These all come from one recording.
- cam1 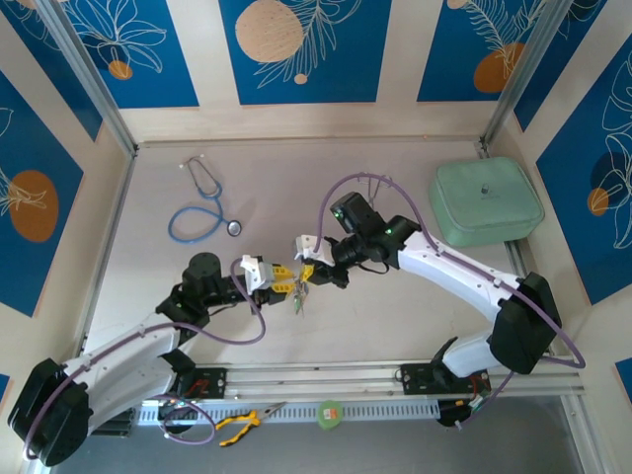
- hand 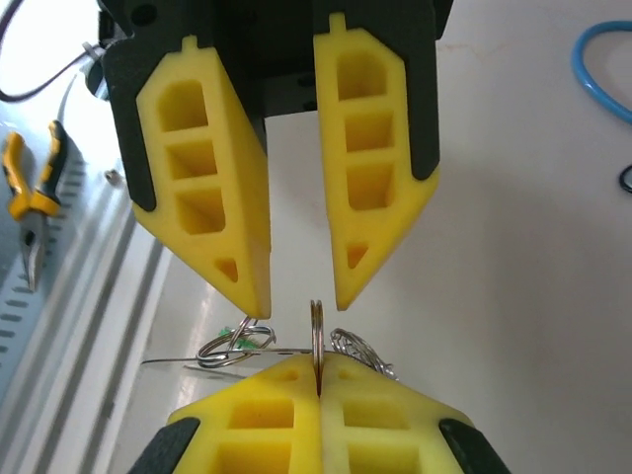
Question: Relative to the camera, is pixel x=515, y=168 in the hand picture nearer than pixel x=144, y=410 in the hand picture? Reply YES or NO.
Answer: NO

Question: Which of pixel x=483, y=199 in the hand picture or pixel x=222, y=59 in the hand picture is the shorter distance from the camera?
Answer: pixel x=222, y=59 in the hand picture

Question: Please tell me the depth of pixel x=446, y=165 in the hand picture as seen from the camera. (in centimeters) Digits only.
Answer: 33.1

